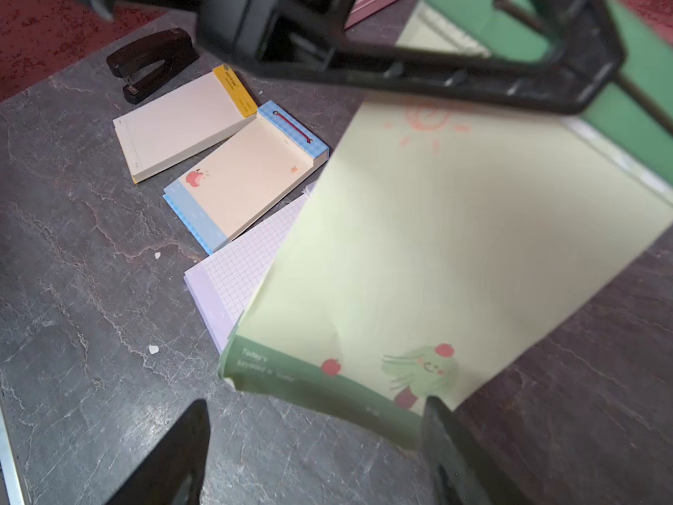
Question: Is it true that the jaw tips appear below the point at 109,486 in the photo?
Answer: No.

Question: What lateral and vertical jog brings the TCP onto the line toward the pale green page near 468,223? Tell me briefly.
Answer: About 4.6 cm right and 4.6 cm up.

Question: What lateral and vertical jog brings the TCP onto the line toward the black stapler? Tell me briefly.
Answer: About 17.7 cm left and 9.4 cm up.

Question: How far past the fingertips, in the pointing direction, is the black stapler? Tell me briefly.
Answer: The black stapler: 38.7 cm.

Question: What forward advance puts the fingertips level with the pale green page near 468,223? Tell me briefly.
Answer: About 2.7 cm.

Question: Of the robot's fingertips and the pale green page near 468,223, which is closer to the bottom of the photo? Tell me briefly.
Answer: The robot's fingertips are closer to the bottom edge than the pale green page near 468,223.

